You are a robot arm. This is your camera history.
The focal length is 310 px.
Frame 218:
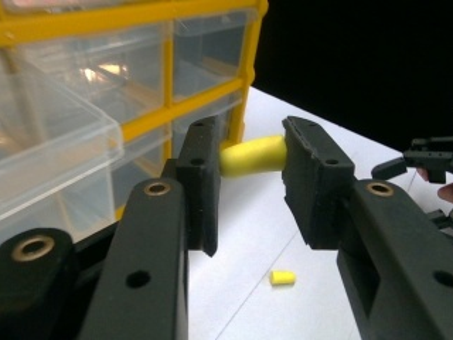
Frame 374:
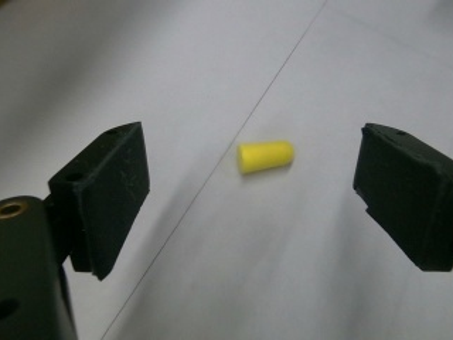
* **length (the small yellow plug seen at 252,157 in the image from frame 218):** 2.2 cm
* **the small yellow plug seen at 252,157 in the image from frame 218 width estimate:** 1.1 cm
